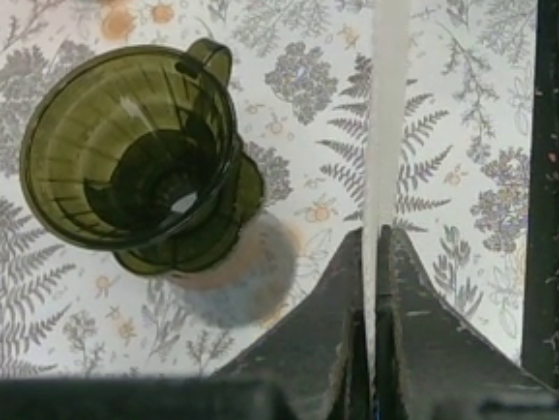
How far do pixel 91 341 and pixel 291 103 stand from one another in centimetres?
22.6

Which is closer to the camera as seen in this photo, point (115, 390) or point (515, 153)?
point (115, 390)

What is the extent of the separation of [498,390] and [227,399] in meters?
0.012

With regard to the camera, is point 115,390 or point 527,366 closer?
point 115,390

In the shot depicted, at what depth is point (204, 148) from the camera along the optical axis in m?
0.418

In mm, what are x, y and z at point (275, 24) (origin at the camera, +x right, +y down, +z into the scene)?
(-3, -154, 625)

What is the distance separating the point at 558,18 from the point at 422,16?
10.9 centimetres

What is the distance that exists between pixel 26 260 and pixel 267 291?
0.615ft

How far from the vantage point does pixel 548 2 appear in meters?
0.579

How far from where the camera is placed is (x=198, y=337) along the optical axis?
0.545 meters

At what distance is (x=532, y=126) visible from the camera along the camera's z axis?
0.546 metres

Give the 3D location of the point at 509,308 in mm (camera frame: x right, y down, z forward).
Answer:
(155, 67, 502)

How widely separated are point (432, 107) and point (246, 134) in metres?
0.145

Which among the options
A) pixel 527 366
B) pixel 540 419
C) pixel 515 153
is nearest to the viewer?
pixel 540 419

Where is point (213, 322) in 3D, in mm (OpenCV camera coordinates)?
(-44, 77, 546)

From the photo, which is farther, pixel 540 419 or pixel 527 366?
pixel 527 366

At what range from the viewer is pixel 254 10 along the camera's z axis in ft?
2.083

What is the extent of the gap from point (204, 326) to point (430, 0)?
1.017 ft

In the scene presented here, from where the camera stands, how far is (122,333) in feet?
1.834

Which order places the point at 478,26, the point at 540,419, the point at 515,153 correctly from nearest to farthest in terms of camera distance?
1. the point at 540,419
2. the point at 515,153
3. the point at 478,26

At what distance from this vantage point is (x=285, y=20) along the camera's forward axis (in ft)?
2.050

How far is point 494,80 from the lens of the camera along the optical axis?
1.852 ft

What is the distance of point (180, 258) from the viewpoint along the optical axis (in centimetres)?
40.7
